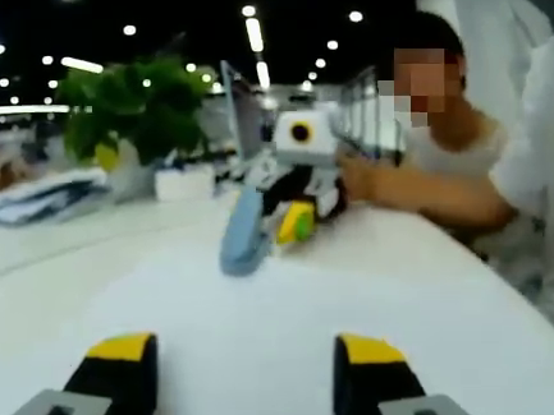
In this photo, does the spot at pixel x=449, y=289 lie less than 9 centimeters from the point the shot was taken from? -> No.
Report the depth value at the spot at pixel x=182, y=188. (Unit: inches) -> Roughly 17.2 inches.
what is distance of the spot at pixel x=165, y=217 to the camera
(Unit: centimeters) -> Roughly 34.4 centimeters.
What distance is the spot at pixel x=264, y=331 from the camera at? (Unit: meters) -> Roughly 0.144 meters.
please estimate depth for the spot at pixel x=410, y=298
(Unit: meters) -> Roughly 0.170 meters.
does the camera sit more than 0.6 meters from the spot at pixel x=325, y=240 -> No.
